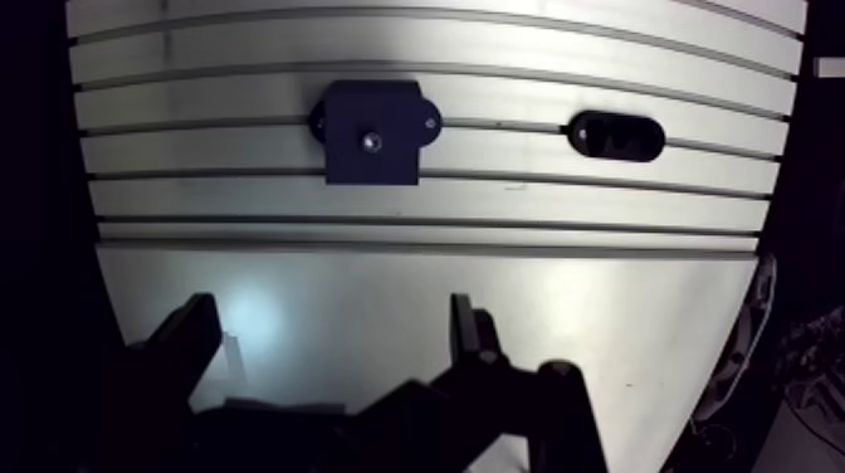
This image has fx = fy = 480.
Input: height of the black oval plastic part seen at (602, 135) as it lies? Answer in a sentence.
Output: The black oval plastic part seen at (602, 135) stands 1.3 in high.
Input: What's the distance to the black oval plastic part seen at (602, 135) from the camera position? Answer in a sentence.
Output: The estimated depth of the black oval plastic part seen at (602, 135) from the camera is 16.3 in.
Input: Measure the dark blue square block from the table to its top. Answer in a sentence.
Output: As it sits, the dark blue square block is 3.0 in tall.
